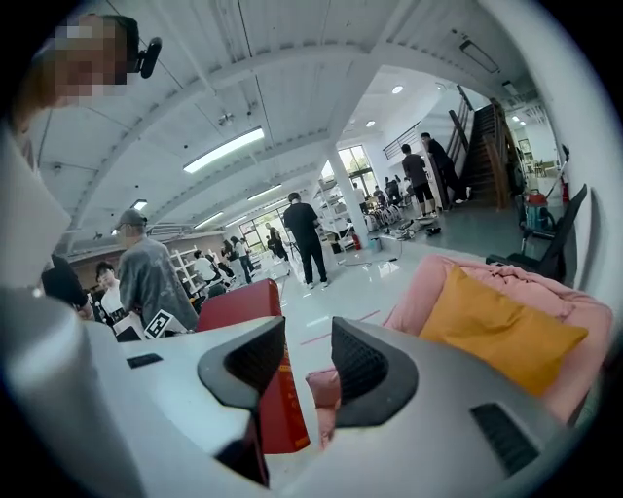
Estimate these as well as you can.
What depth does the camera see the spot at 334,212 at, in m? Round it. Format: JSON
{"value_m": 3.91}
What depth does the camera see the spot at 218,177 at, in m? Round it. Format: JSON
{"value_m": 2.74}
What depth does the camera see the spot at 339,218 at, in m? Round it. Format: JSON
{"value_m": 3.88}
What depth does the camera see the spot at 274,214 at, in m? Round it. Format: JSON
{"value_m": 4.49}
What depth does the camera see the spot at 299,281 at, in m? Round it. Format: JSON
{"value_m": 3.21}
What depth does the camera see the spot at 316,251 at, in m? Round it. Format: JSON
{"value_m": 2.46}
